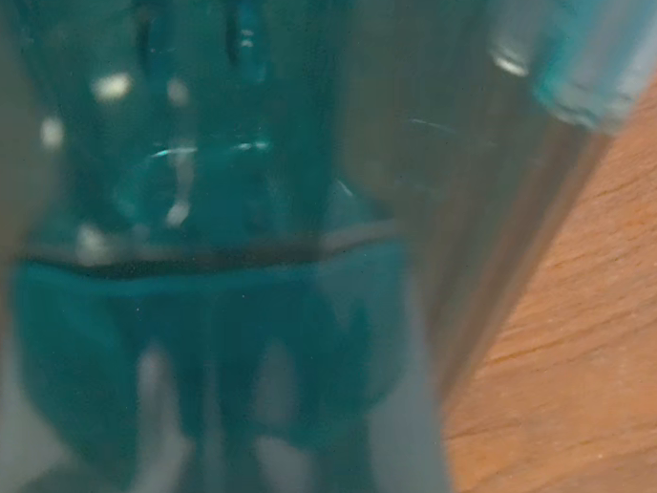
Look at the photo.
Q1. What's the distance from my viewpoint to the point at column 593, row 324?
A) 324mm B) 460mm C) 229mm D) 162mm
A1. C

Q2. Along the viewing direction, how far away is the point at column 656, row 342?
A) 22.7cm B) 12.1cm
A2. A

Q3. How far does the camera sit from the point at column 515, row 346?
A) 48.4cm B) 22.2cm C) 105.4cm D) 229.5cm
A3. B

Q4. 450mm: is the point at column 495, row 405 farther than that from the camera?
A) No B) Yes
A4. A

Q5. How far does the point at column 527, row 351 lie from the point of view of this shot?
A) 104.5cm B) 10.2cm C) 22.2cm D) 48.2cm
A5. C

